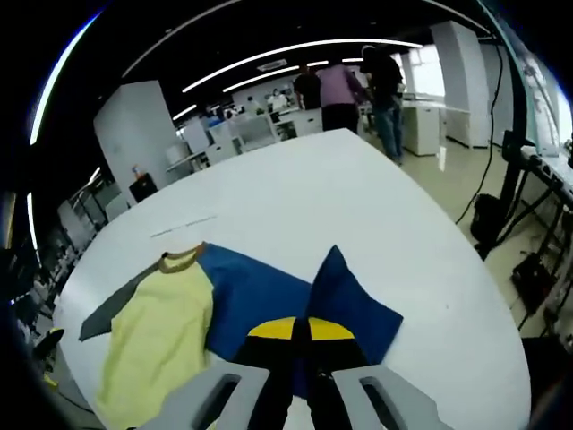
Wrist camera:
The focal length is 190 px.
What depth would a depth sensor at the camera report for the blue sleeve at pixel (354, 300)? 15.7 centimetres
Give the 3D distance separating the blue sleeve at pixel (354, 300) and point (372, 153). 42.5 centimetres
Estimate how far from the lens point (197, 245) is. 35.8 centimetres
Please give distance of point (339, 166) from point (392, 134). 189.2 centimetres
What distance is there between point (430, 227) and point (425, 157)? 265.9 centimetres
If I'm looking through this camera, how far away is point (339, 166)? 43.6 centimetres
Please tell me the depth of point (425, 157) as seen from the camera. 207.2 centimetres
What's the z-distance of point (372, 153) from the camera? 45.0 centimetres
